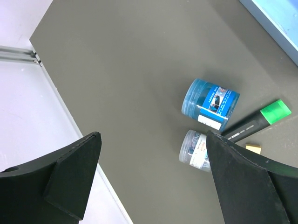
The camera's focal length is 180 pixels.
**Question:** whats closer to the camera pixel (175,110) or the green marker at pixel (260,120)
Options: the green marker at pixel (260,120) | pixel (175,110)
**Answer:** the green marker at pixel (260,120)

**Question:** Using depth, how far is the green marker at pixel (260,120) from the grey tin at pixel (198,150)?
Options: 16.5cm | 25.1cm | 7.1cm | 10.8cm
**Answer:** 10.8cm

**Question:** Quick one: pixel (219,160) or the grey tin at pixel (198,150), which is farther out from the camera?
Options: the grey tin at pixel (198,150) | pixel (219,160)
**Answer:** the grey tin at pixel (198,150)

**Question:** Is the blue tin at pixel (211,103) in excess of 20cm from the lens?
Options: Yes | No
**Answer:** Yes

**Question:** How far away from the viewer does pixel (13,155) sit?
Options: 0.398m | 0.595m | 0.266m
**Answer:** 0.398m

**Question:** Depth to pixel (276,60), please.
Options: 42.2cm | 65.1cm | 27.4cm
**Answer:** 27.4cm

